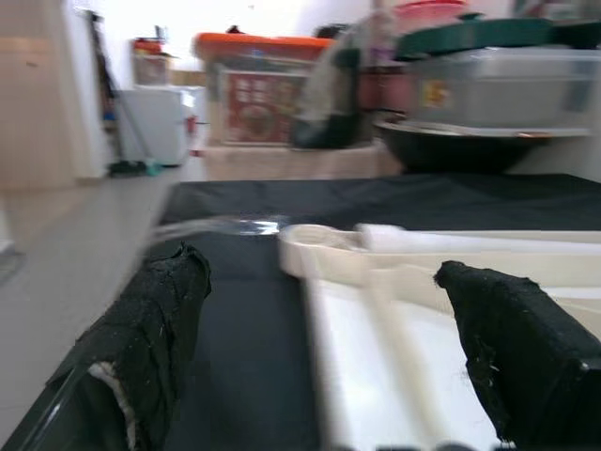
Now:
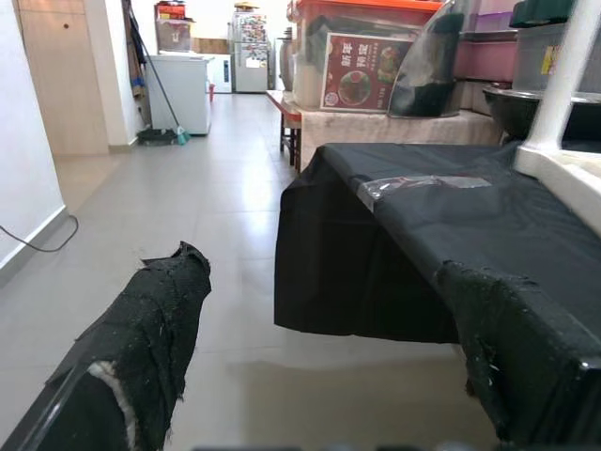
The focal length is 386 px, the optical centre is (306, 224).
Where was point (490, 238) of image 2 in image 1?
hidden
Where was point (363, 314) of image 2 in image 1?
hidden
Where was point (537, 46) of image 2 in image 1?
[417, 79]
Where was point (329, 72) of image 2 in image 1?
[227, 108]
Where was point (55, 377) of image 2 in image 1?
on the gripper
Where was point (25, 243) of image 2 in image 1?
out of view
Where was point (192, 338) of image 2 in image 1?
on the gripper
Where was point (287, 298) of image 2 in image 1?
hidden
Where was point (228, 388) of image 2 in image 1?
hidden
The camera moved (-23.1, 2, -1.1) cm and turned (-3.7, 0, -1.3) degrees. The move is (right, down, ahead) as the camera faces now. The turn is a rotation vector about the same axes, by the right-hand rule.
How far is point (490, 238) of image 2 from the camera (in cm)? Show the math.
Match in image 1: hidden, so can't triangulate
Depth by eye ≈ 31.8 cm
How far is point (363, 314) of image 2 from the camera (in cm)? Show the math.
Match in image 1: hidden, so can't triangulate
Depth by eye ≈ 79.3 cm
